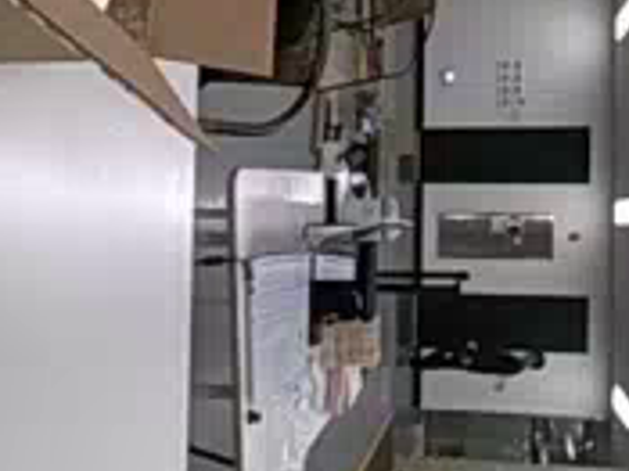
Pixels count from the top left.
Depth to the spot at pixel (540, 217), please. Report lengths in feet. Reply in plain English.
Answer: The camera is 32.0 ft from the spot at pixel (540, 217).
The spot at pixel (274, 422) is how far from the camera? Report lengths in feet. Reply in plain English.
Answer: It's about 4.6 ft away.
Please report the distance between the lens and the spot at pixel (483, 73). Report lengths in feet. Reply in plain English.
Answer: The spot at pixel (483, 73) sits about 31.7 ft away.
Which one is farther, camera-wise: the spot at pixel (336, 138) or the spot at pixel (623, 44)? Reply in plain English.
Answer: The spot at pixel (623, 44).
